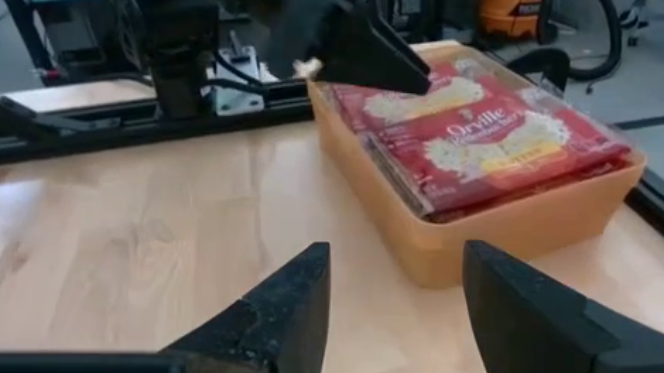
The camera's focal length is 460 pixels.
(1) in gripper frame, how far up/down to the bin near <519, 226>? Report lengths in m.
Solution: 0.075 m down.
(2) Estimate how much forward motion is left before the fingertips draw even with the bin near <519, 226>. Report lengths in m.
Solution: 0.166 m.
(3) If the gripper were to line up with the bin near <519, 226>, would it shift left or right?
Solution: Right.
